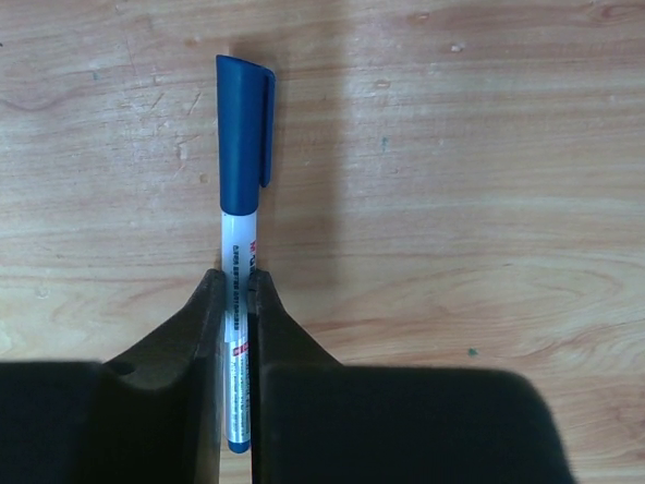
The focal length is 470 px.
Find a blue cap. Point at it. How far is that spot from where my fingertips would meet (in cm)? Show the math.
Where the fingertips would meet: at (240, 281), depth ≈ 14.9 cm
Blue cap: at (245, 86), depth ≈ 11.4 cm
Ahead = object depth - fingertip depth = 11.4 - 14.9 = -3.5 cm
Right of the fingertips ≈ 0.3 cm
Down from the fingertips ≈ -5.2 cm
Total distance = √(ahead² + right² + down²) = √((-3.5)² + 0.3² + (-5.2)²) = 6.3 cm
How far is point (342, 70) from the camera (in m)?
0.120
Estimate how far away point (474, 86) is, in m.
0.120
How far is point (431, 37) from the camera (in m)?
0.115
